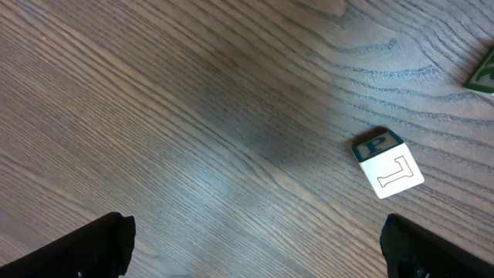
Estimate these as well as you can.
What left/right and up/down correction puts the teal-green cube near <479, 84> dead ahead of the jaws?

13.7 cm right and 3.7 cm up

The cream-white cube near <383, 155>: still ahead of the fingertips after they advance 3 cm in the direction they face?

yes

Relative to the gripper, is the cream-white cube near <383, 155> on the left?

no

How far does the arm still need to advance before the fingertips are even with the teal-green cube near <479, 84>?

7.5 cm

